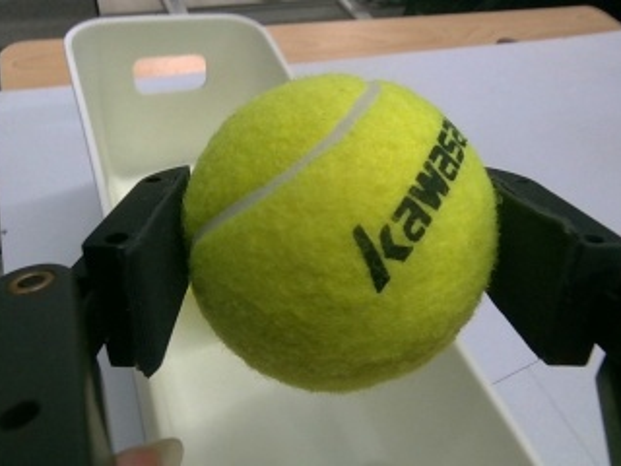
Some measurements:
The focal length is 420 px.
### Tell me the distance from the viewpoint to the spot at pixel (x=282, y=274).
7.6 cm

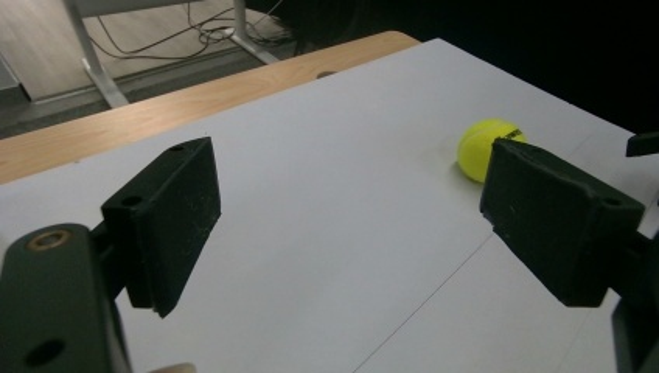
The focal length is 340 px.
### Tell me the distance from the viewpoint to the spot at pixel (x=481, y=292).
27.1 cm

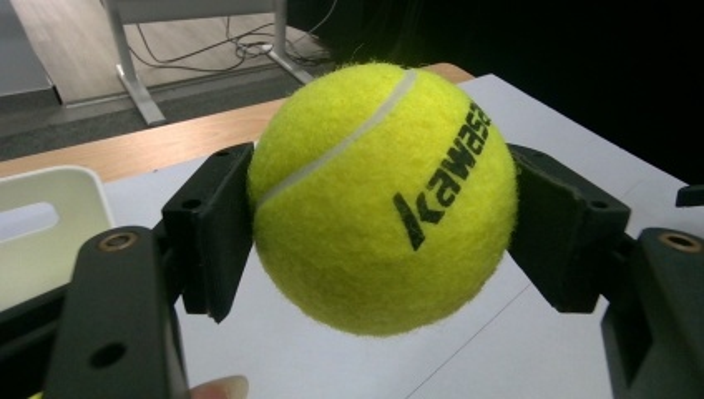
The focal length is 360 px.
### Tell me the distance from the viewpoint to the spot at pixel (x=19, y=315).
6.5 cm

